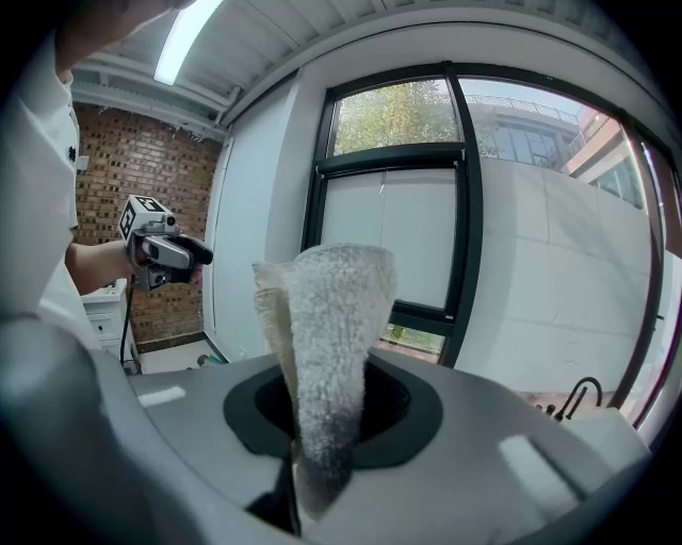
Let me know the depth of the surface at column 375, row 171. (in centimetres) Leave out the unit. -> 74.9
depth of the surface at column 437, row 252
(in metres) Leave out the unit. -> 0.611
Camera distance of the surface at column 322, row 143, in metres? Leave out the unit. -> 0.875
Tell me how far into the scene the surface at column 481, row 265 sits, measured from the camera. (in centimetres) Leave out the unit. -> 51.3
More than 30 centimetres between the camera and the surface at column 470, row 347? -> yes
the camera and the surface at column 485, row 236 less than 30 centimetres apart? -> no
